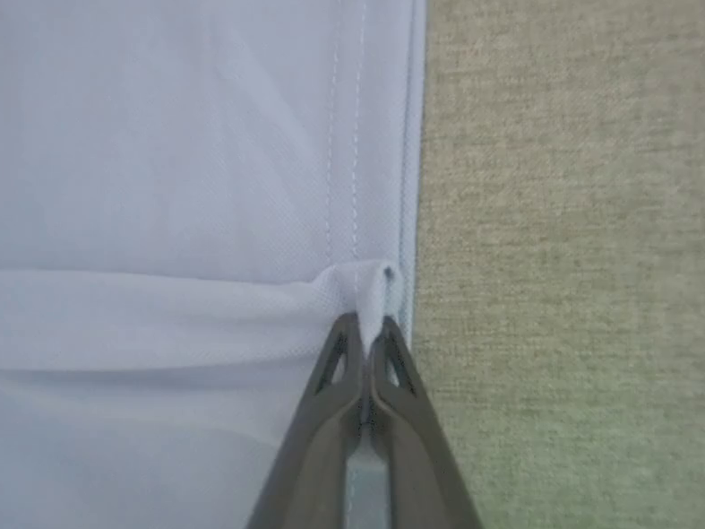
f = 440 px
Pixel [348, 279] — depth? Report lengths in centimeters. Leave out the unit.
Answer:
10.0
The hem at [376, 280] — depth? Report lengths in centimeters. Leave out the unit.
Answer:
9.6
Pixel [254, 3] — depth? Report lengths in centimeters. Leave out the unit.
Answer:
11.4
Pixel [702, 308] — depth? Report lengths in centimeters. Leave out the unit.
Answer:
8.3
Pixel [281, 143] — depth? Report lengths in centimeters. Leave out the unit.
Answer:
10.8
